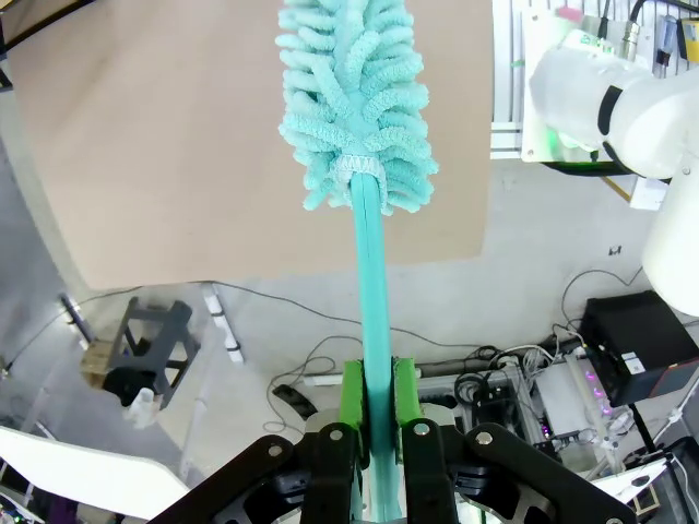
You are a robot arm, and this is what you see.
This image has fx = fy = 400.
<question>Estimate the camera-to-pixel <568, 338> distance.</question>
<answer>1.81m</answer>
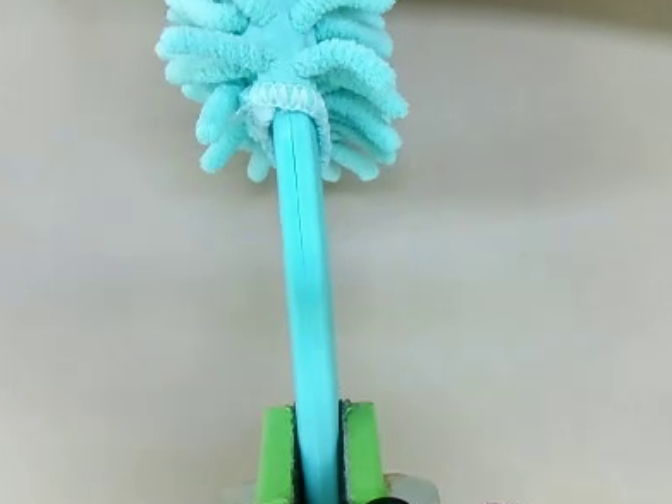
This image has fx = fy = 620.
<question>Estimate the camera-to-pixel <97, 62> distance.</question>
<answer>0.25m</answer>
